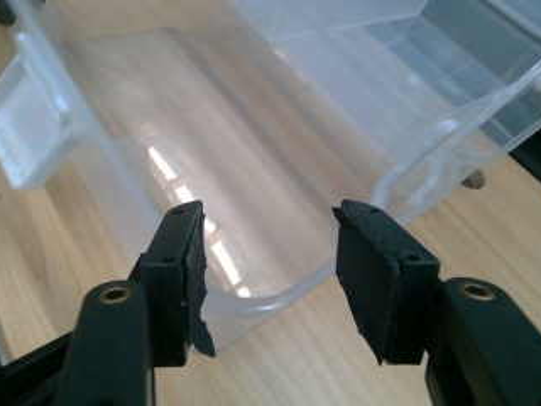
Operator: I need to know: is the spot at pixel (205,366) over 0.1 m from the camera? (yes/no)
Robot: yes
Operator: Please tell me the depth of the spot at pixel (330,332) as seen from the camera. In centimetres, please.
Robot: 25.3 cm
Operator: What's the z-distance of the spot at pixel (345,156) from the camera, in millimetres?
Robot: 355 mm
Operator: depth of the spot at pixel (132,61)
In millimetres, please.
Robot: 339 mm
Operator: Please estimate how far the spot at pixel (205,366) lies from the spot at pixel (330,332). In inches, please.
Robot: 3.5 in
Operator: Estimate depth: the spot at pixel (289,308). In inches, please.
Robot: 10.0 in
